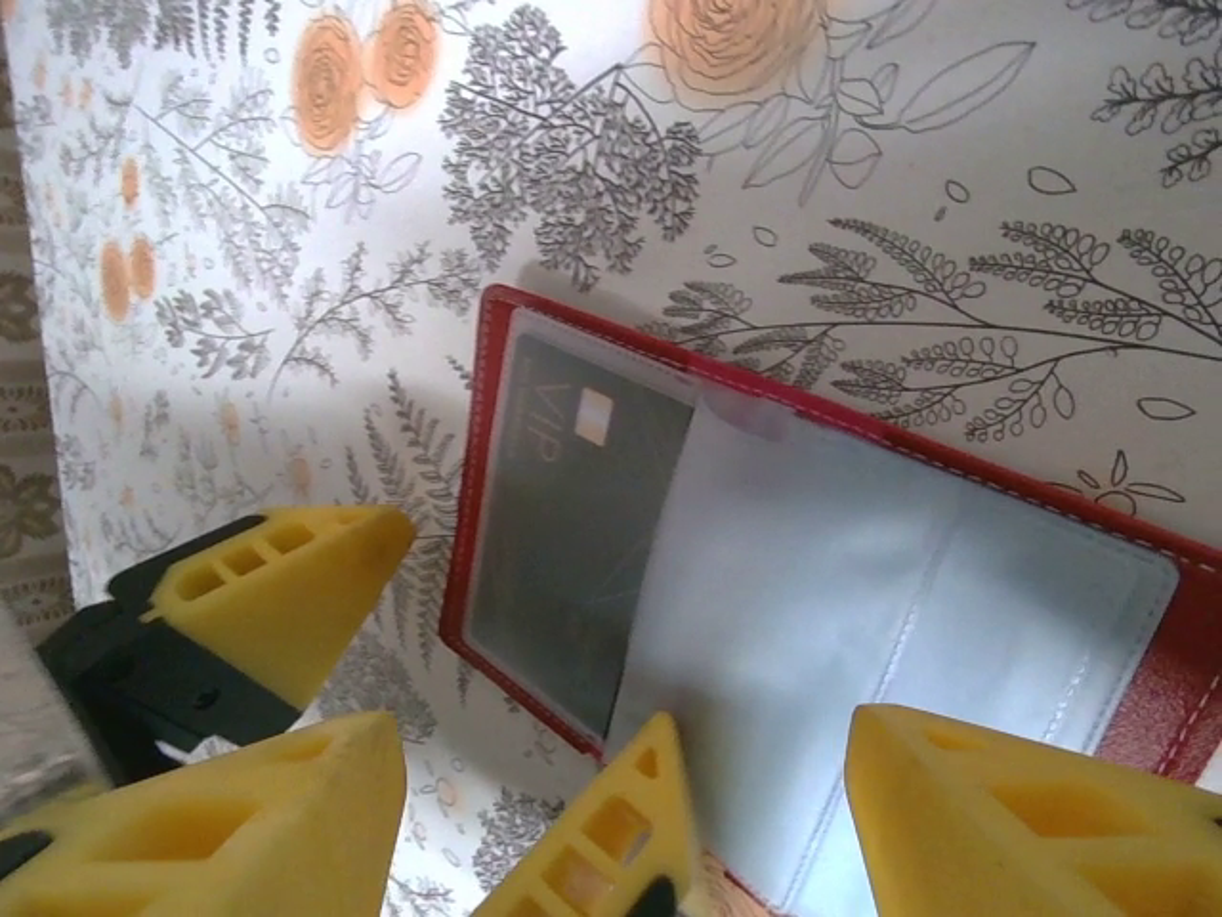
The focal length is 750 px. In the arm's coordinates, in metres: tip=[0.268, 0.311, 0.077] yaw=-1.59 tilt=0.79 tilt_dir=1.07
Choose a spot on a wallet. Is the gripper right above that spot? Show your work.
Wallet: at (701, 543)
Where the gripper would land: (830, 626)
Offset right in the picture: about -0.026 m
Offset up in the picture: about 0.012 m
Picture right, in the arm's axes = (cos(yaw), sin(yaw)) = (cos(-1.59), sin(-1.59)) = (-0.019, -1.000)
Picture up, in the arm's axes = (-sin(yaw), cos(yaw)) = (1.000, -0.019)
Move = offset right * picture right + offset up * picture up = -0.026 * (-0.019, -1.000) + 0.012 * (1.000, -0.019) = (0.012, 0.026) m
New position = tip + move = (0.268, 0.311) + (0.012, 0.026) = (0.280, 0.337) m
Length of the move = sqrt(0.012^2 + 0.026^2) = 0.029 m
Lined up (within 0.02 m)? 0.029 >= 0.02, so no
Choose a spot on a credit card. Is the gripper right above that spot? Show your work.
Credit card: at (587, 447)
Where the gripper would land: (830, 626)
Offset right in the picture: about -0.056 m
Offset up in the picture: about 0.031 m
Picture right, in the arm's axes = (cos(yaw), sin(yaw)) = (cos(-1.59), sin(-1.59)) = (-0.019, -1.000)
Picture up, in the arm's axes = (-sin(yaw), cos(yaw)) = (1.000, -0.019)
Move = offset right * picture right + offset up * picture up = -0.056 * (-0.019, -1.000) + 0.031 * (1.000, -0.019) = (0.032, 0.055) m
New position = tip + move = (0.268, 0.311) + (0.032, 0.055) = (0.300, 0.366) m
Length of the move = sqrt(0.032^2 + 0.055^2) = 0.064 m
Lined up (within 0.02 m)? 0.064 >= 0.02, so no
